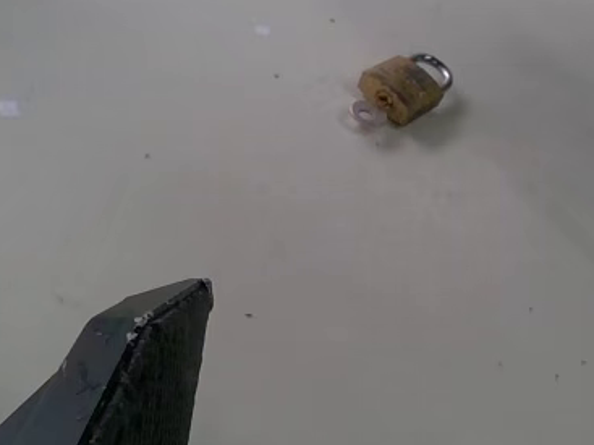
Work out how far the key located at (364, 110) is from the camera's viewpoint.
22.4 cm.
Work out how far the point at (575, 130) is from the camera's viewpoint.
25.6 cm.
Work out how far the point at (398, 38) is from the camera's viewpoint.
26.2 cm.
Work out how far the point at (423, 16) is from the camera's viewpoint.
27.8 cm.
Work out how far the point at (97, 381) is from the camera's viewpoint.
6.7 cm.
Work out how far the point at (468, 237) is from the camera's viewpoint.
19.9 cm.
